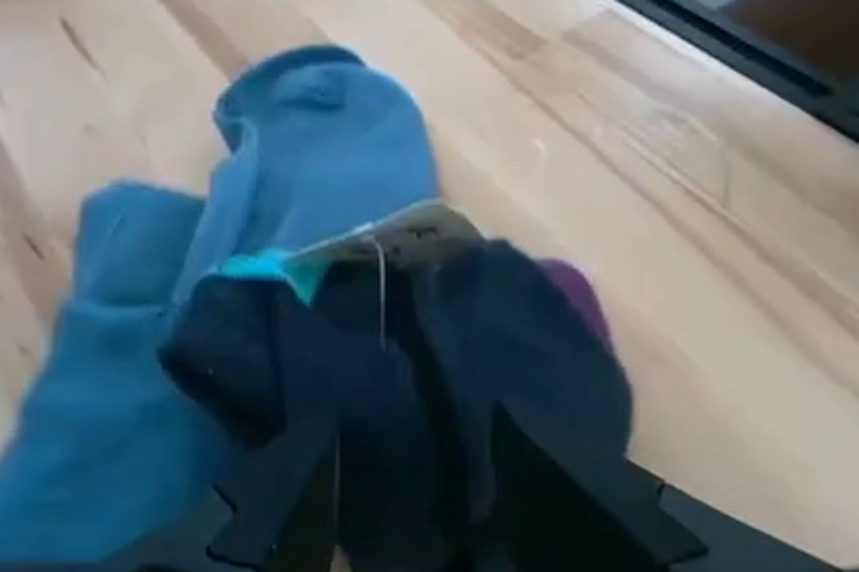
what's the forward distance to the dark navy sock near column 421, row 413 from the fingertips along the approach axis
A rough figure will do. 1 centimetre
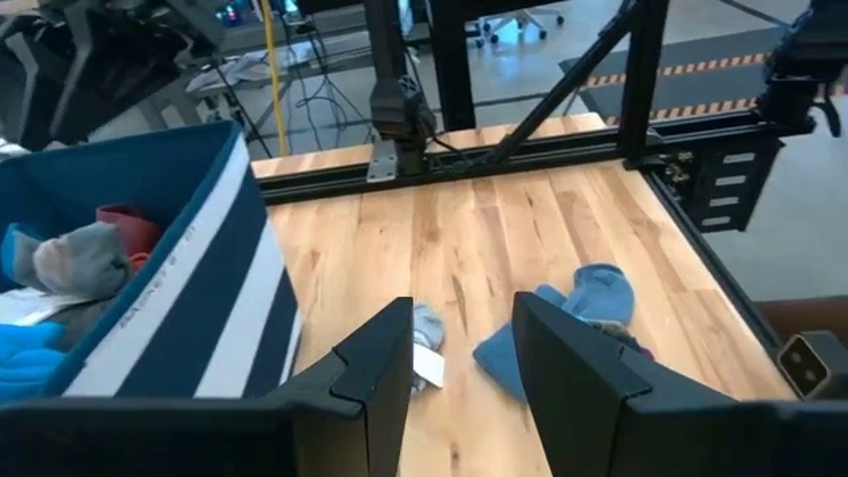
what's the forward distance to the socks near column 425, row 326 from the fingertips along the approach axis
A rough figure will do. 33 centimetres
